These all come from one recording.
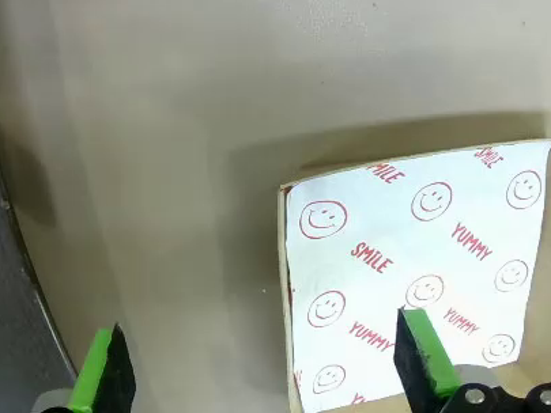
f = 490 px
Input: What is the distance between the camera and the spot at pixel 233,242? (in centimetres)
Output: 18.5
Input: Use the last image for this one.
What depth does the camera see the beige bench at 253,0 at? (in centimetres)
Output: 14.9
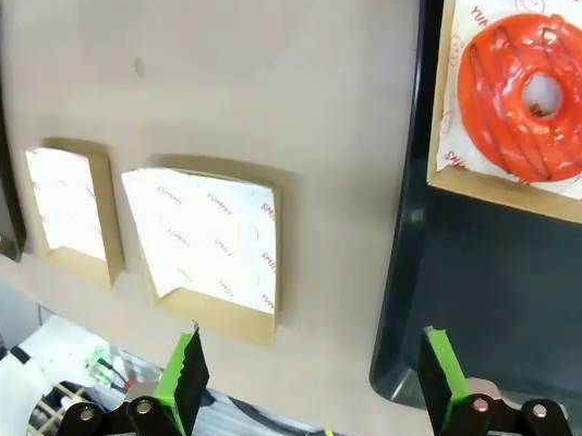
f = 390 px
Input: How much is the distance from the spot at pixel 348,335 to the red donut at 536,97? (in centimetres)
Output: 23.5
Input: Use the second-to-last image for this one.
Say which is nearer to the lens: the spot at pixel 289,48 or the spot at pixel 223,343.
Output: spot at pixel 289,48
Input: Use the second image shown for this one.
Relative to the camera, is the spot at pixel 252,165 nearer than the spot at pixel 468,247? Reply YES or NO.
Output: NO
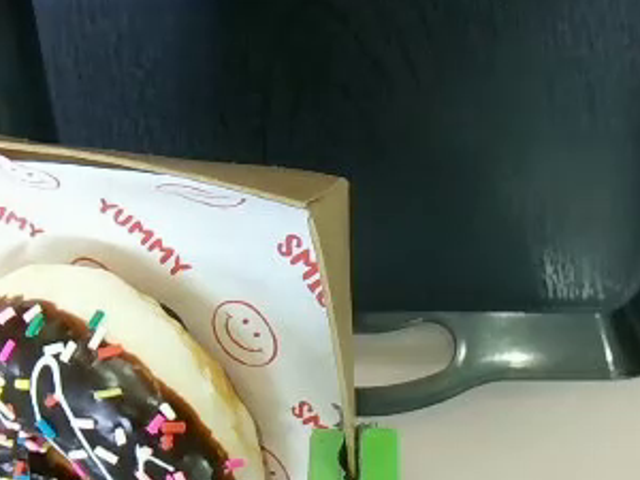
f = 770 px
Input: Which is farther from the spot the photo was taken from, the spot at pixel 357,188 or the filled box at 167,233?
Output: spot at pixel 357,188
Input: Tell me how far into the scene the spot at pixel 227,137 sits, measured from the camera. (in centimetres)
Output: 31.2
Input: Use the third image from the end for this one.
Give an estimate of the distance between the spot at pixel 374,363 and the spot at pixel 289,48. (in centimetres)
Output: 14.8
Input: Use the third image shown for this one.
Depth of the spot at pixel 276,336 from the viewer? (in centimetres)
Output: 15.1
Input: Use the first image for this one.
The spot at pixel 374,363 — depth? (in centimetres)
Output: 22.1
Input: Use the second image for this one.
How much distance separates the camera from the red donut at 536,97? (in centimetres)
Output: 19.2
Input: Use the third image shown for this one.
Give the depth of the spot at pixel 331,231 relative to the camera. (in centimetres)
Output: 14.5
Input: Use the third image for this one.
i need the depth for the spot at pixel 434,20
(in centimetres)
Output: 27.7
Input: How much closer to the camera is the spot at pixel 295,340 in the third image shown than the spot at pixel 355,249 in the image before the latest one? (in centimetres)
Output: 13.7
